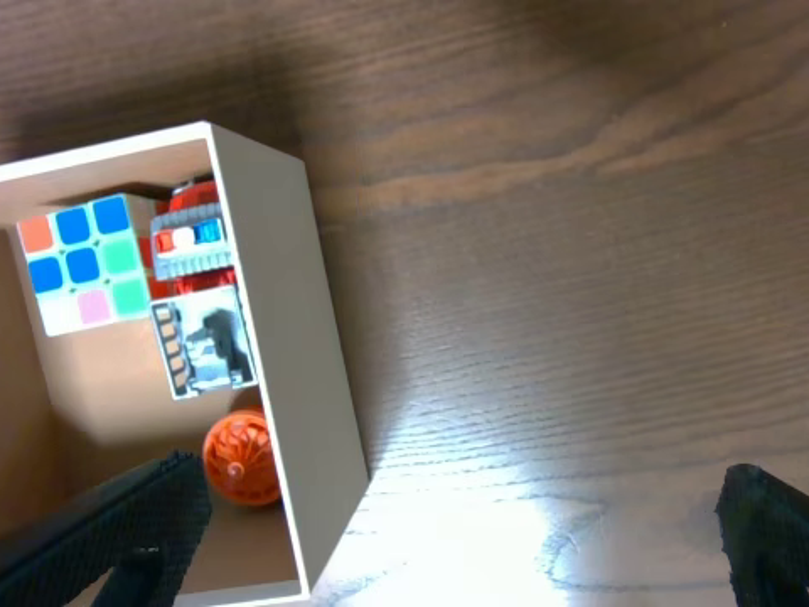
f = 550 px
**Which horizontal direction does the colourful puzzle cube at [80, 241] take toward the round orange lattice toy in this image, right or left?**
right

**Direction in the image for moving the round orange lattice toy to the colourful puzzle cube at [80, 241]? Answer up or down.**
up

